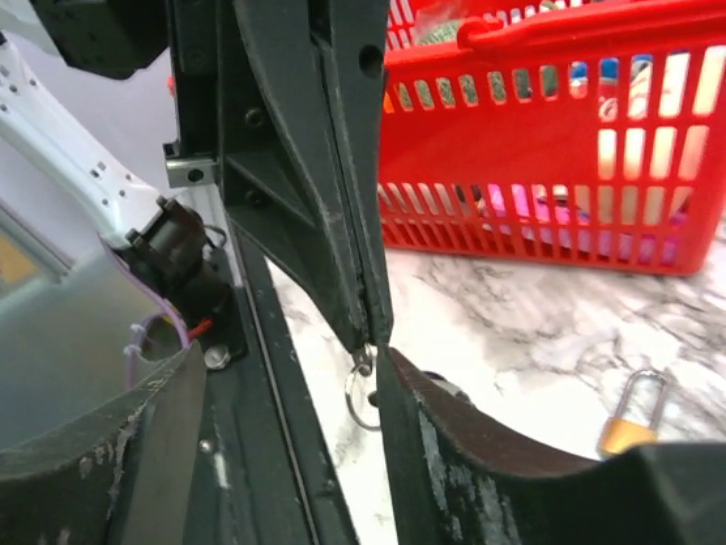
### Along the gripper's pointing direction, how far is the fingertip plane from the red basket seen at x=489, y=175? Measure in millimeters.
231 millimeters

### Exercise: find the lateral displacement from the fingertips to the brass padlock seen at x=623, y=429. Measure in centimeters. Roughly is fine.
Right by 21 centimeters

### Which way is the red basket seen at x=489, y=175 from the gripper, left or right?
Right

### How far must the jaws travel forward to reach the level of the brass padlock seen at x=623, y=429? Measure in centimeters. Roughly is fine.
6 centimeters

